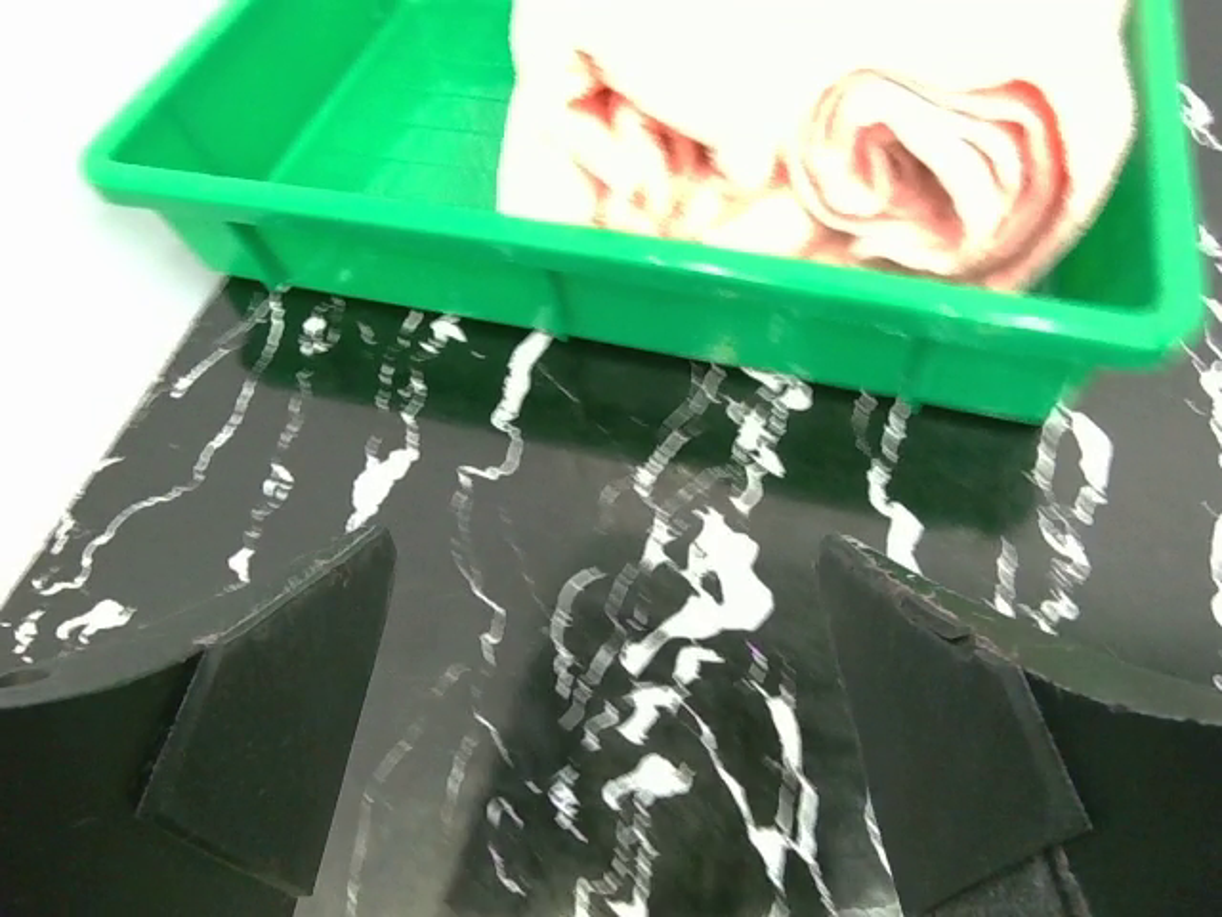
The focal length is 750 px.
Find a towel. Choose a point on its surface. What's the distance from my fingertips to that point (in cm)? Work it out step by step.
Where the fingertips would meet: at (604, 562), depth ≈ 14.9 cm
Towel: at (936, 138), depth ≈ 21.1 cm
Ahead = object depth - fingertip depth = 21.1 - 14.9 = 6.2 cm
Right of the fingertips ≈ 9.4 cm
Down from the fingertips ≈ -11.3 cm
Total distance = sqrt(ahead^2 + right^2 + down^2) = sqrt(6.2^2 + 9.4^2 + (-11.3)^2) = 16.0 cm
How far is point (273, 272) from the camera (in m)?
0.295
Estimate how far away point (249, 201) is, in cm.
25.2
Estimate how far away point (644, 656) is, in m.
0.223
